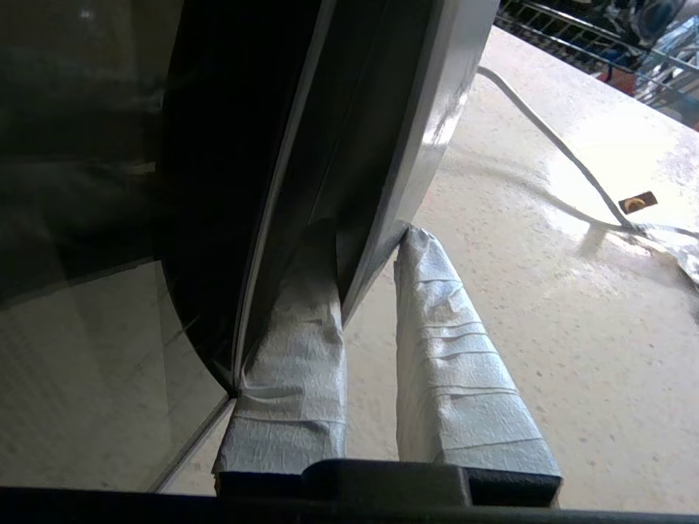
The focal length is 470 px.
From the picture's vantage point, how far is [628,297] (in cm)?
39.1

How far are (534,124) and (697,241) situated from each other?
188 millimetres

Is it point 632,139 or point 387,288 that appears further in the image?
point 632,139

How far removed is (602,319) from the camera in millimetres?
369

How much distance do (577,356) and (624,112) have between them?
365 mm

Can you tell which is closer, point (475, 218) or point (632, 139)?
point (475, 218)

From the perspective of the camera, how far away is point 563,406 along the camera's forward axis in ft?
1.026

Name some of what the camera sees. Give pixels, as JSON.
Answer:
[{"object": "silver door handle", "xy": [411, 131]}, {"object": "white cable", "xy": [551, 136]}]

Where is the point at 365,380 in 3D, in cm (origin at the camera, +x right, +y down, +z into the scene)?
(0.8, 6.8, 26.9)

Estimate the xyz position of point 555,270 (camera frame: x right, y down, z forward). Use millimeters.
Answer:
(163, 7, 382)

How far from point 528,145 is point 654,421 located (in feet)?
0.867

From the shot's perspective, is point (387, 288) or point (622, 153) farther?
point (622, 153)

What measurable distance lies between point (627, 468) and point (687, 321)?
0.529 ft

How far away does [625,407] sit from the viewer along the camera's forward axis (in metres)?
0.330

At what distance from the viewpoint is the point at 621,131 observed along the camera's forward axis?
538 millimetres

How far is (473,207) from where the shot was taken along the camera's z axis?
395mm

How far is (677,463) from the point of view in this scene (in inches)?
12.47

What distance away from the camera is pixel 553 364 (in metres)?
0.330
